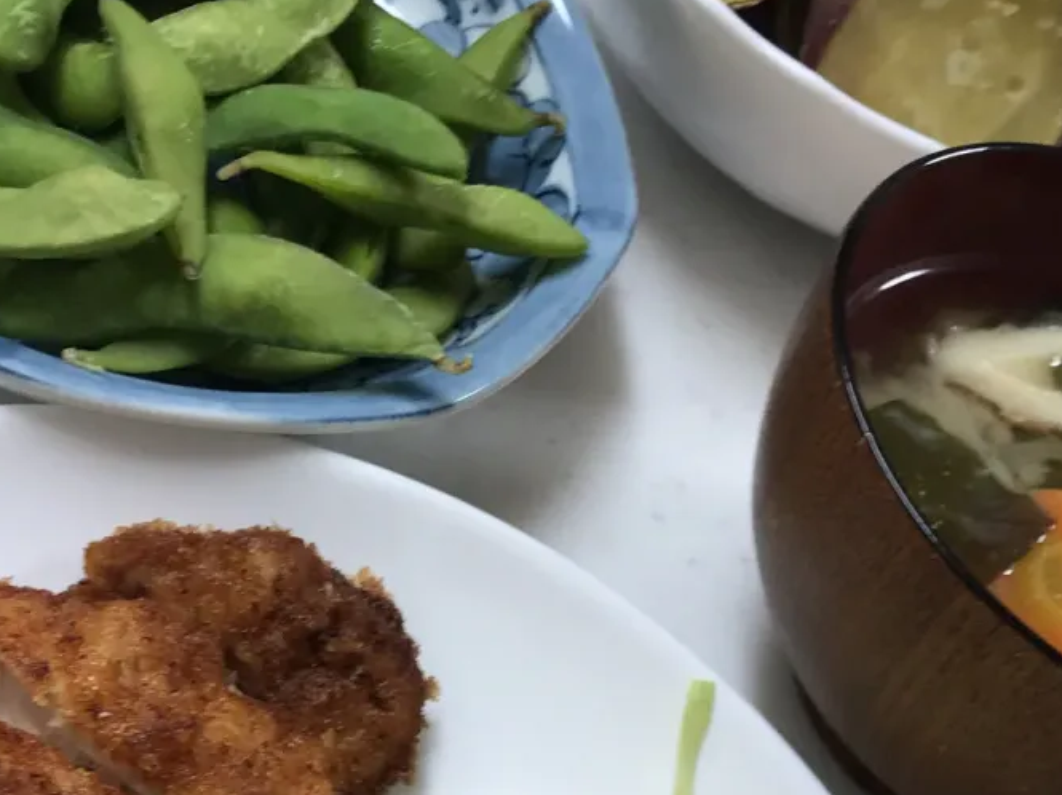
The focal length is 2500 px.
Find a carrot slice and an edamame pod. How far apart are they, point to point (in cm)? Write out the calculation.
Carrot slice: pixel (1058, 580), depth ≈ 31.5 cm
Edamame pod: pixel (210, 302), depth ≈ 32.9 cm
Difference in the image plane ≈ 11.5 cm
Depth difference = 32.9 − 31.5 = 1.4 cm
Distance = √(difference in the image plane² + depth difference²) = √(11.5² + 1.4²) = 11.6 cm
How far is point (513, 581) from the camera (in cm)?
33.5
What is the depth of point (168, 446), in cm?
33.0
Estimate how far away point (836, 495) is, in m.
0.306
